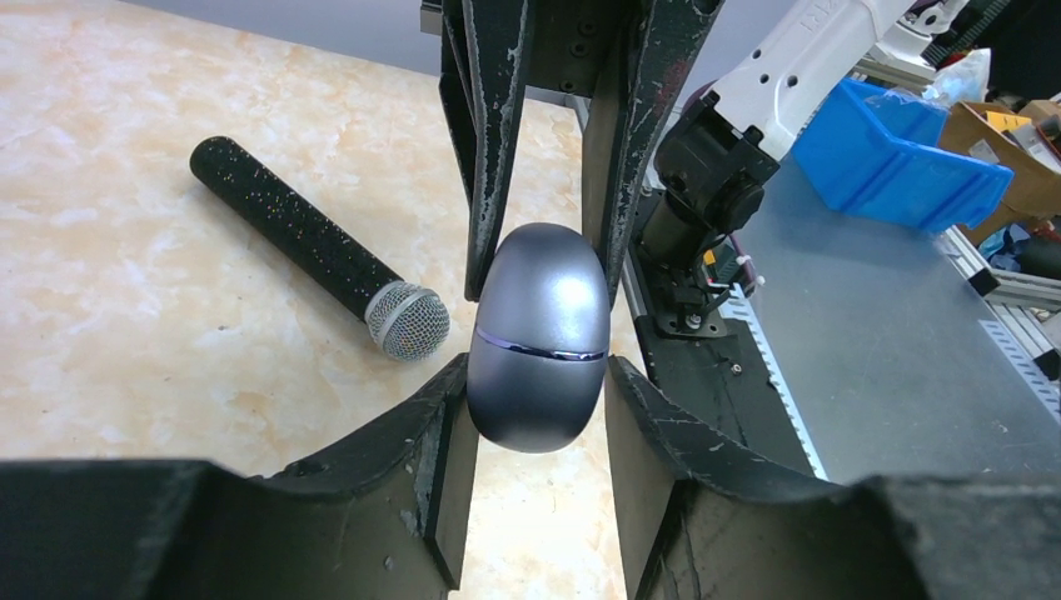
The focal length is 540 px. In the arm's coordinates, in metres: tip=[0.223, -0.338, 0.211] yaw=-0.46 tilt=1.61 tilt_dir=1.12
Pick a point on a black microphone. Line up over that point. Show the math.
Black microphone: pixel (399, 306)
Going straight down, the gripper lands at: (442, 574)
Error right in the picture ≈ -0.050 m
Error up in the picture ≈ 0.138 m
Picture right, in the arm's axes = (cos(yaw), sin(yaw)) = (cos(-0.46), sin(-0.46)) = (0.896, -0.444)
Picture up, in the arm's axes = (-sin(yaw), cos(yaw)) = (0.444, 0.896)
Move = error right × picture right + error up × picture up = -0.050 × (0.896, -0.444) + 0.138 × (0.444, 0.896) = (0.016, 0.146) m
Target = tip + move = (0.223, -0.338) + (0.016, 0.146) = (0.239, -0.192) m
Length of the move = √(0.016² + 0.146²) = 0.147 m
Already lined up (within 0.02 m)? 0.147 ≥ 0.02, so no
